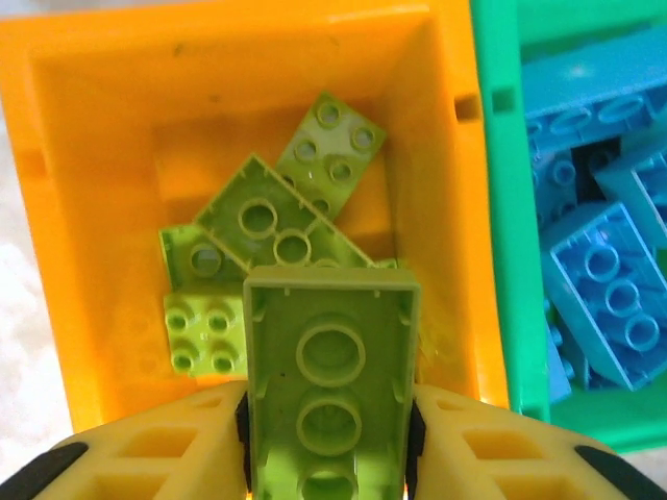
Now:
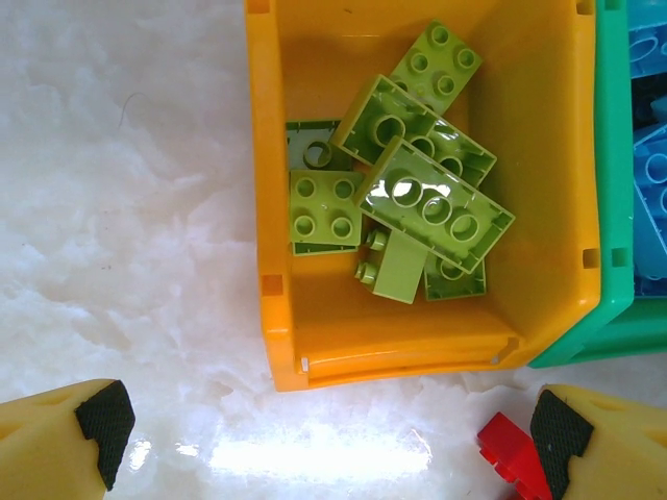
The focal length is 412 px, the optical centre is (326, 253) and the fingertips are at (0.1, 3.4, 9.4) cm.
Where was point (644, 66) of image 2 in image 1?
[583, 132]
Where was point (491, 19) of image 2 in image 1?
[393, 86]
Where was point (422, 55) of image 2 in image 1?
[309, 140]
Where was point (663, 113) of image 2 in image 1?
[609, 189]
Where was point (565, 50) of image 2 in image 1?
[452, 161]
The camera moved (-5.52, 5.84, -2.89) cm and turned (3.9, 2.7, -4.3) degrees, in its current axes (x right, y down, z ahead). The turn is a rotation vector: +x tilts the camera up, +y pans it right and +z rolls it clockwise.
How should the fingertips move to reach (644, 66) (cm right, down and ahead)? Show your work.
Same point in image 1: (583, 132)
Lens distortion: small
With the camera's turn undone = (583, 132) rotated by (-3.9, -2.7, 4.3) degrees = (560, 183)
Disparity in y = 183 − 66 = 117 px
Pixels from centre = 183 − 253 = -70 px
Depth = (focal length × move down − pixels from centre × move ahead) / disparity = (412 × 5.84 − (-70) × (-2.89)) / 117 = (2406.08 − 202.3) / 117 = 2203.78 / 117 = 18.8 cm
Right of the camera ≈ 14.7 cm
Down from the camera ≈ -8.7 cm
Offset = (right, down, depth) − fingertips = (14.7, -8.7, 18.8) − (0.1, 3.4, 9.4) = (14.6, -12.1, 9.4) cm
Between the fingers? no
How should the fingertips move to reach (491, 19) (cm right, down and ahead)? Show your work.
Same point in image 1: (393, 86)
Lens distortion: small
With the camera's turn undone = (393, 86) rotated by (-3.9, -2.7, 4.3) degrees = (383, 123)
Disparity in x = 383 − 491 = -108 px
Pixels from centre = 383 − 326 = 57 px
Depth = (focal length × move right − pixels from centre × move ahead) / disparity = (412 × (-5.52) − 57 × (-2.89)) / (-108) = (-2274.24 − (-164.73)) / (-108) = -2109.51 / (-108) = 19.5 cm
Right of the camera ≈ 7.9 cm
Down from the camera ≈ -11.3 cm
Offset = (right, down, depth) − fingertips = (7.9, -11.3, 19.5) − (0.1, 3.4, 9.4) = (7.8, -14.7, 10.1) cm
Between the fingers? no
